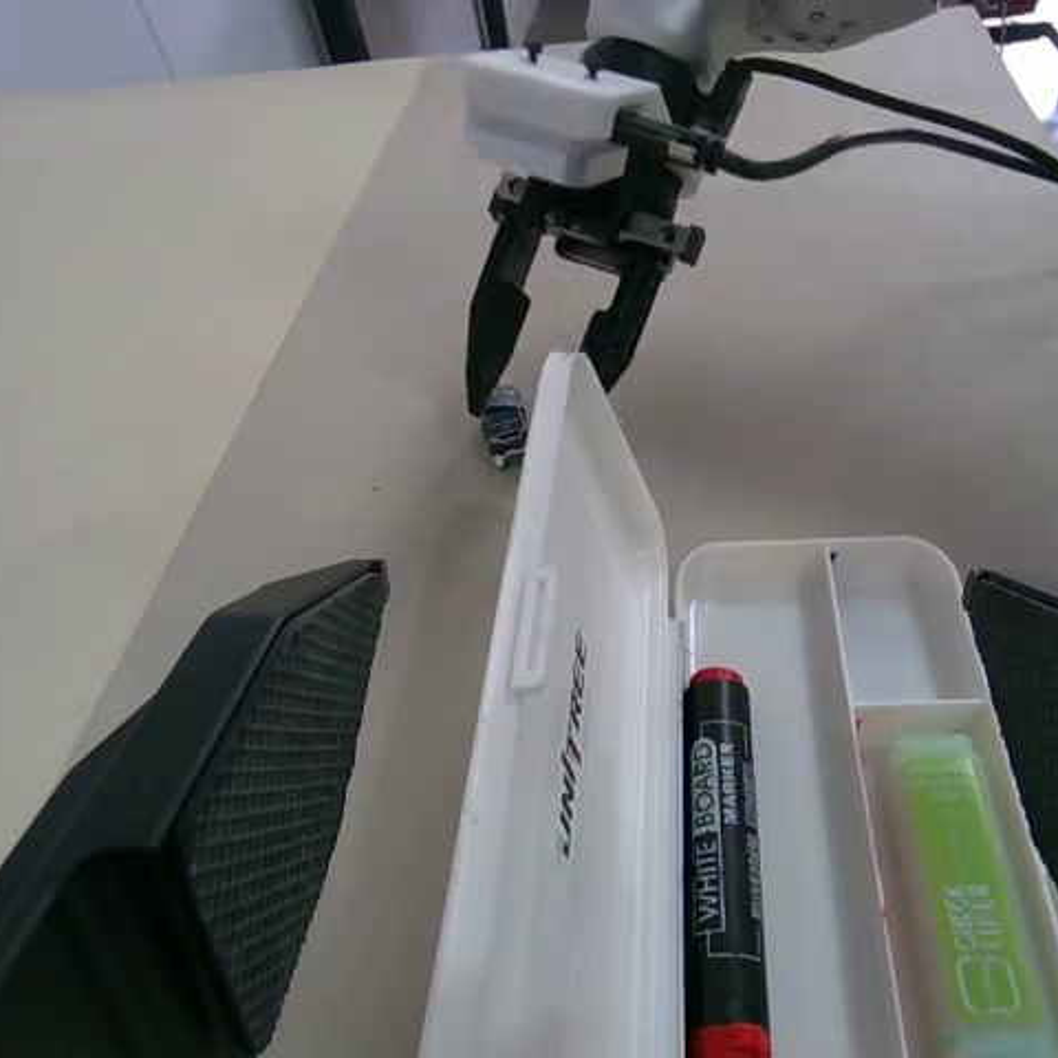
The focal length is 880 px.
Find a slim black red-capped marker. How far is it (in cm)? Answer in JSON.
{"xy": [724, 942], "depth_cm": 19.2}
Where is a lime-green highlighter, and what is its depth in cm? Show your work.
Position in the image: (984, 1003)
Edges: (898, 922), (1014, 888)
Size in the image = √((1014 - 898)² + (922 - 888)²) = 121 px
Physical size ≈ 2.7 cm
Depth = focal length × physical size / size in the image = 880 × 2.7 / 121 = 19.6 cm
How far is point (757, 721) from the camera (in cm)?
24.2
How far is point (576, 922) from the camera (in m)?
0.168
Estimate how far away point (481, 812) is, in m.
0.129
